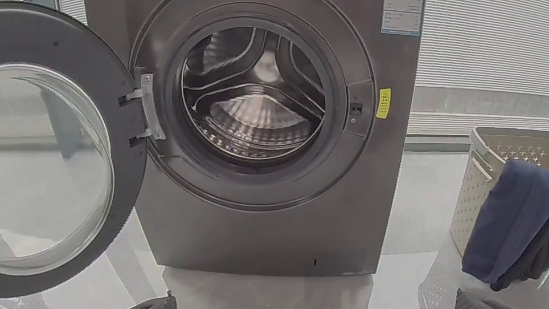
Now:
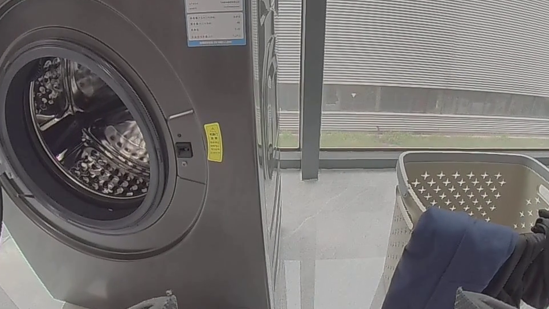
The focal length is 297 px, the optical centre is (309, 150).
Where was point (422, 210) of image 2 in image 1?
[502, 161]
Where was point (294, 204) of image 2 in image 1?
hidden
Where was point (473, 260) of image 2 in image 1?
[542, 194]
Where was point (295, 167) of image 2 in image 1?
hidden
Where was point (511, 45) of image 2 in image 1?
[536, 45]
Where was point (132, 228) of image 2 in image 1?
[282, 181]
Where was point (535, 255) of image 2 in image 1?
out of view
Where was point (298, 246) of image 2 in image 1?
hidden
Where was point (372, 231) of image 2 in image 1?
[432, 200]
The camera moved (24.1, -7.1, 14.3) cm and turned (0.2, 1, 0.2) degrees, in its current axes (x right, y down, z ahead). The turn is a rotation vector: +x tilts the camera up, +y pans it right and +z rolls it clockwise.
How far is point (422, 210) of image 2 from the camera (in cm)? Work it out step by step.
Match in image 1: (502, 161)
Lens distortion: too large to triangulate
Depth by eye ≈ 46.4 cm
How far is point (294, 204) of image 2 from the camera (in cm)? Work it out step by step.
Match in image 1: hidden, so can't triangulate
Depth by eye ≈ 103.3 cm
